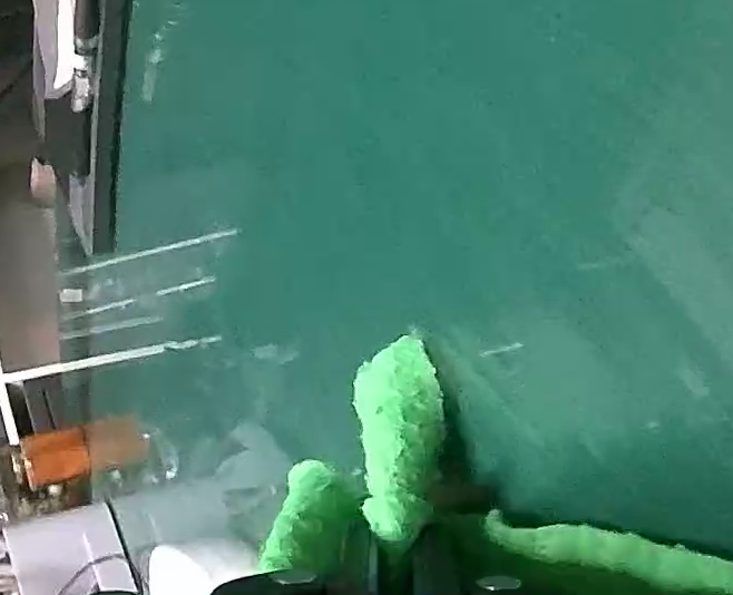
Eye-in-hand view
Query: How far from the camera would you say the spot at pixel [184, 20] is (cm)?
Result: 27.9cm
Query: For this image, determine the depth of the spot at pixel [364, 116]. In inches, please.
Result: 7.2in
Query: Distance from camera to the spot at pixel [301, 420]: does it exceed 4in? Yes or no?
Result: Yes
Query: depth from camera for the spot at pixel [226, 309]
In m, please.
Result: 0.283m
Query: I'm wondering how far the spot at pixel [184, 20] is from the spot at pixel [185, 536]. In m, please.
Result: 0.252m
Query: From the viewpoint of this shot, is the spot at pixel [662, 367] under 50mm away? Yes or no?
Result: No
